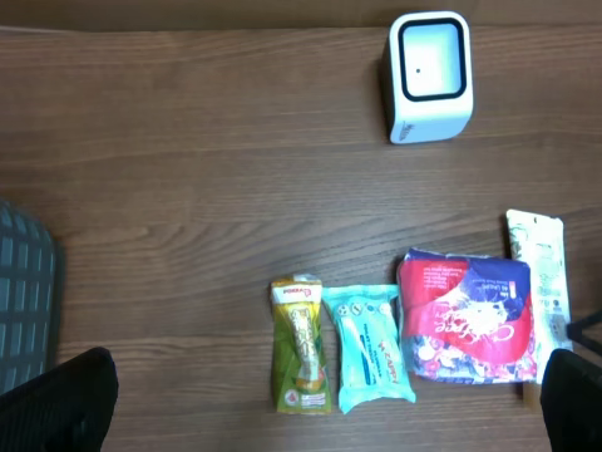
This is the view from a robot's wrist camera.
> Say the depth of the pale-green wipes pack at (359,303). Measure in centimetres.
43.2 cm
> Can u tell how long the yellow Pokka pouch at (300,382) is
Measure in centimetres.
13.1 cm
> From where this photo was taken, how far away is the yellow Pokka pouch at (300,382) in centimetres?
39.5 cm
